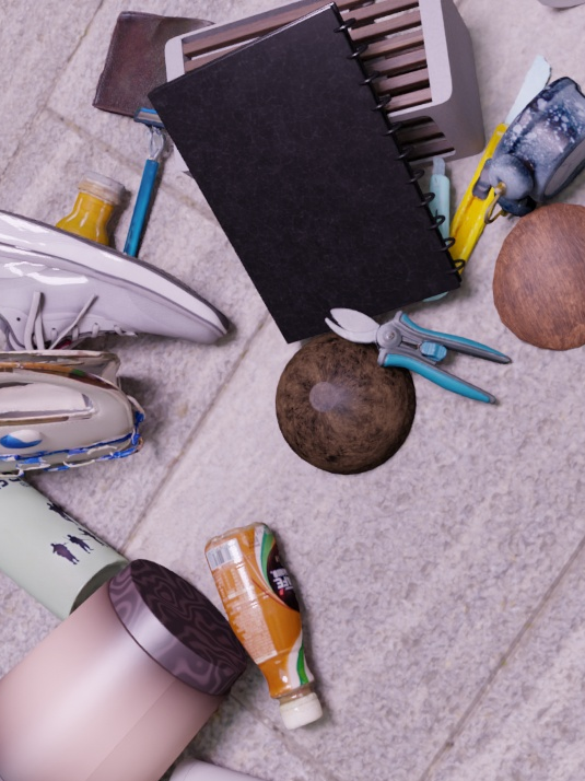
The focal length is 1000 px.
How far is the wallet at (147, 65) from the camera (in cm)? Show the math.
Edges: (161, 15), (130, 118)
Actual size across the view: about 10.0 cm
Apparent size = sqrt((161 - 130)^2 + (118 - 15)^2) = 108 px
Depth = focal length * actual size / apparent size = 1000 * 10.0 / 108 = 92.6 cm
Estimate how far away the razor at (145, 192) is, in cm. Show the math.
Edges: (151, 107), (137, 256)
Actual size across the view: about 13.8 cm
Apparent size = sqrt((151 - 137)^2 + (256 - 107)^2) = 150 px
Depth = focal length * actual size / apparent size = 1000 * 13.8 / 150 = 92.0 cm
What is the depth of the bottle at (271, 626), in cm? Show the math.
Edges: (234, 529), (306, 725)
Actual size across the view: about 17.2 cm
Apparent size = sqrt((306 - 234)^2 + (725 - 529)^2) = 209 px
Depth = focal length * actual size / apparent size = 1000 * 17.2 / 209 = 82.3 cm
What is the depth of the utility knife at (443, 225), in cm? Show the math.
Edges: (442, 157), (435, 300)
Actual size across the view: about 11.7 cm
Apparent size = sqrt((442 - 435)^2 + (300 - 157)^2) = 143 px
Depth = focal length * actual size / apparent size = 1000 * 11.7 / 143 = 81.8 cm
